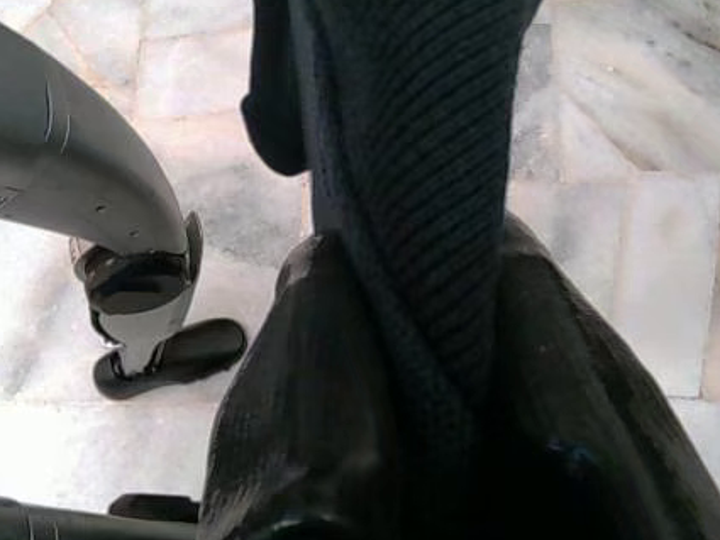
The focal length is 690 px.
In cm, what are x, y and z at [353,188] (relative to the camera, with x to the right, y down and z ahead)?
(-0.1, -0.8, 6.7)

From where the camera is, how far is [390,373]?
0.202ft

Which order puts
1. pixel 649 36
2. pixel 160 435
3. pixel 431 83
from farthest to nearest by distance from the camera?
pixel 649 36 → pixel 160 435 → pixel 431 83

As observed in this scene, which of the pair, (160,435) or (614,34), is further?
(614,34)

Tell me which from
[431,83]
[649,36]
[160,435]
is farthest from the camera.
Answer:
[649,36]

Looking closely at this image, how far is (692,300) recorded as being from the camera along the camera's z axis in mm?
868

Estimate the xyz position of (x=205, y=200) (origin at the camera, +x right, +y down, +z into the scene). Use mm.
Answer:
(-212, -94, 940)

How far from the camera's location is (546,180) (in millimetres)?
933

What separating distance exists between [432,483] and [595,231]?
2.952 ft

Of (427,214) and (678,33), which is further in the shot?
(678,33)

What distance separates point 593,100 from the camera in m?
0.975

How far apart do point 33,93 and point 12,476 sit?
2.068 feet

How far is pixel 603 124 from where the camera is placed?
0.962m

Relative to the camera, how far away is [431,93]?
0.205ft

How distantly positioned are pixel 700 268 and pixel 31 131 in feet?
2.658

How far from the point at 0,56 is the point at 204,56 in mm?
730

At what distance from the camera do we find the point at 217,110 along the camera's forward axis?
0.989 m

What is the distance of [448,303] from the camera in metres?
0.062

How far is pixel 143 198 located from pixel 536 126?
659 millimetres

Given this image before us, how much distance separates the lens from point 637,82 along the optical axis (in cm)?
98.5

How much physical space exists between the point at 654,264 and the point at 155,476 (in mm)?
676

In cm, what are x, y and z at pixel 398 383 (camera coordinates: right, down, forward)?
(0.3, 1.0, 6.1)
